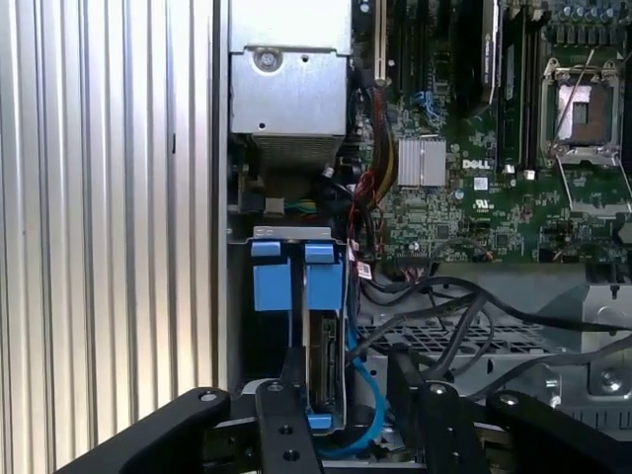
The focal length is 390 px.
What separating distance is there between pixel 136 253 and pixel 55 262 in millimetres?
75

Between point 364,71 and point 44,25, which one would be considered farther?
point 44,25

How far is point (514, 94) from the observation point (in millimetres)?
343

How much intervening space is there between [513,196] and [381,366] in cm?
21.2

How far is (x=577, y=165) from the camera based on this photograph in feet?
1.224

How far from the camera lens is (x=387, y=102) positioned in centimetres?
35.9

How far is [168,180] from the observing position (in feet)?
1.209

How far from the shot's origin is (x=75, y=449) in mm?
369

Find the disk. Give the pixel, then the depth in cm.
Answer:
(324, 346), 23.3 cm

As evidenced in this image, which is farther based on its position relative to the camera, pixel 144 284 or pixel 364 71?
pixel 144 284

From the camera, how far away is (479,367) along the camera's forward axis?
0.964ft

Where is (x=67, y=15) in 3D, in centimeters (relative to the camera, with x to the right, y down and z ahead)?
(-22.9, -21.0, 35.8)

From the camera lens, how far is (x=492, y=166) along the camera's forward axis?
1.205ft

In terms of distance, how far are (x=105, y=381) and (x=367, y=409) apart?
258mm

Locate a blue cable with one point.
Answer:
[379,406]

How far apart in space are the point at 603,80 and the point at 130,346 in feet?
1.696

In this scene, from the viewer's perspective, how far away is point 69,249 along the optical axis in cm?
36.2

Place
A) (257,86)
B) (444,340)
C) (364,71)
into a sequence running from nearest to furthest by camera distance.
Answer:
(257,86)
(364,71)
(444,340)

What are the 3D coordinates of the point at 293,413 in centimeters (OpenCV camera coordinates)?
(-0.5, 4.1, 9.2)
